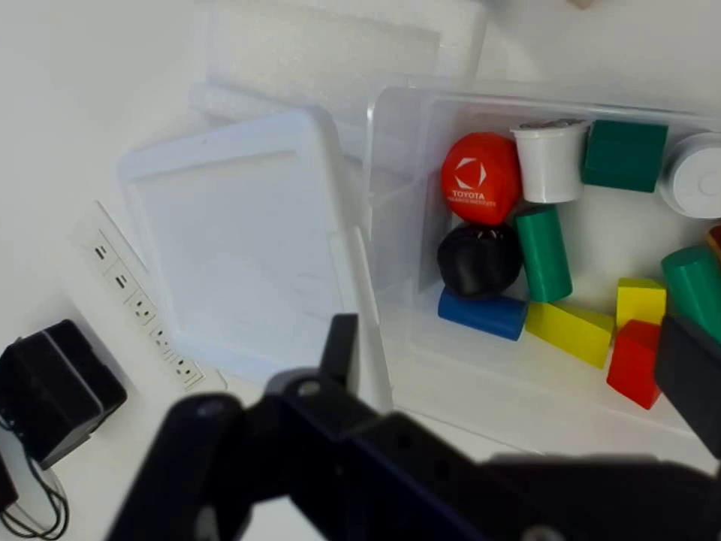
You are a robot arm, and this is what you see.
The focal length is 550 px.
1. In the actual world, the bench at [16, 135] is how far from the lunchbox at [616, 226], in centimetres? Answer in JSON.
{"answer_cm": 62.0}
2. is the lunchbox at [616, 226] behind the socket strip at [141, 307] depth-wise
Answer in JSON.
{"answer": false}
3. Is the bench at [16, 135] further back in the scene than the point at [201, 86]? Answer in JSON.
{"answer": true}
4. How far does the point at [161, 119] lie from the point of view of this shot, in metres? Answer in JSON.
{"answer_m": 0.522}
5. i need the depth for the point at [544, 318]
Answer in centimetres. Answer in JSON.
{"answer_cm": 38.7}
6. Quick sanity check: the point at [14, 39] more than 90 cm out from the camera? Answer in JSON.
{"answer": false}
